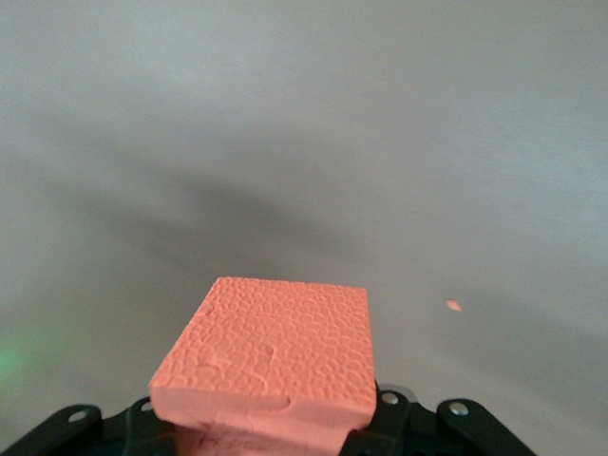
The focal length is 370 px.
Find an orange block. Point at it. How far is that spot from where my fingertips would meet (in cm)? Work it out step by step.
Where the fingertips would meet: at (282, 363), depth ≈ 16.4 cm
Orange block: at (267, 374), depth ≈ 10.9 cm
Forward = object depth - fingertip depth = 10.9 - 16.4 = -5.5 cm
Right of the fingertips ≈ -0.1 cm
Down from the fingertips ≈ -1.7 cm
Distance = sqrt(forward^2 + right^2 + down^2) = sqrt((-5.5)^2 + (-0.1)^2 + (-1.7)^2) = 5.8 cm
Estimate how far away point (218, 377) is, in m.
0.106
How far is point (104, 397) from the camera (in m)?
0.518
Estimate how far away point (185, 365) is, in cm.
10.9
